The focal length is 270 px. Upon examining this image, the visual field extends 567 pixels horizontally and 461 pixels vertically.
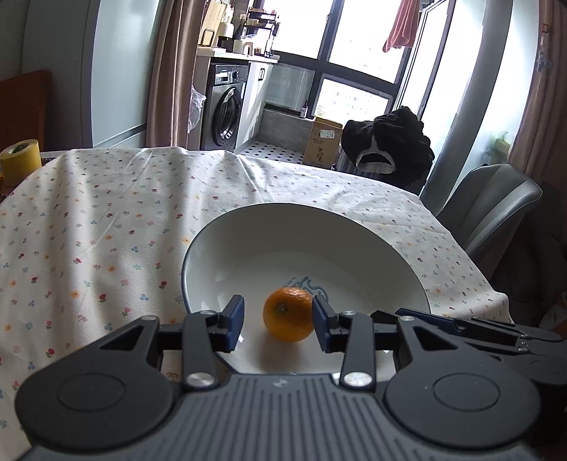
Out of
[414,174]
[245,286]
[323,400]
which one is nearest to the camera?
[323,400]

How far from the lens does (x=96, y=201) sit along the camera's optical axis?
26.7 centimetres

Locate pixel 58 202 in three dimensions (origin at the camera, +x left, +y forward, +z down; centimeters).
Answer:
(27.3, 24.0, -3.6)

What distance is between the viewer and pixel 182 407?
0.047 m

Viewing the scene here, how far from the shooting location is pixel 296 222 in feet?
0.894

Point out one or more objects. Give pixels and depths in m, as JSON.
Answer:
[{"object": "small orange", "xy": [288, 314], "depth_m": 0.168}]

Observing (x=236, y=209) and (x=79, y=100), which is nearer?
(x=236, y=209)

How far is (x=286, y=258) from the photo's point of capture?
0.256 meters

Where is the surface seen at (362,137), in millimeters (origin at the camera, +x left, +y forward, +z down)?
(-353, 1113, -416)

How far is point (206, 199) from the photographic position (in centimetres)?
32.0

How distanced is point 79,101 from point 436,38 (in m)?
2.200

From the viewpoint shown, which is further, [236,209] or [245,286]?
[236,209]

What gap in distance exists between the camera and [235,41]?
1.509m

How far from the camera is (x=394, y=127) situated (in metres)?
1.045

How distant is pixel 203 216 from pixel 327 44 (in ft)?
8.631

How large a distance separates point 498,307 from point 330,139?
87.44 inches

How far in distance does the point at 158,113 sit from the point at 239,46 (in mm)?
993

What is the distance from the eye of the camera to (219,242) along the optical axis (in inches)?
8.77
